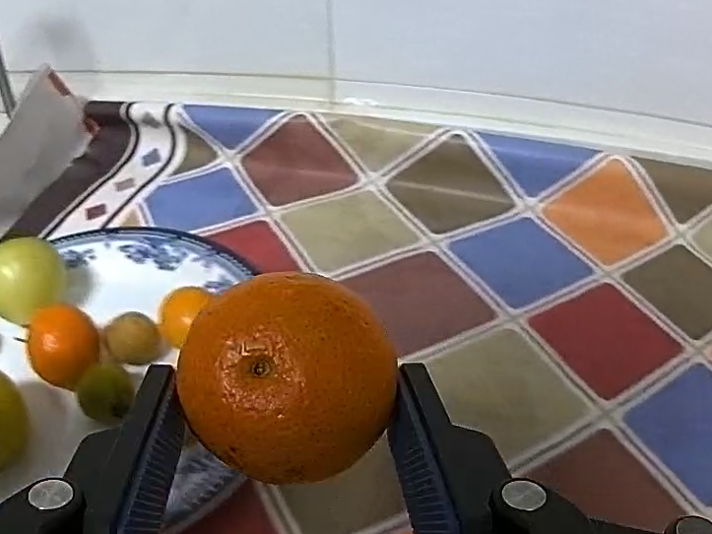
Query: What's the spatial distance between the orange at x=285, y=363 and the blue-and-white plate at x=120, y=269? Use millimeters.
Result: 270 mm or so.
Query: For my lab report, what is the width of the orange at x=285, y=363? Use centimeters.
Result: I'd estimate 4.0 cm.
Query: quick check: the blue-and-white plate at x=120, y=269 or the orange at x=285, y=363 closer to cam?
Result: The orange is closer to the camera.
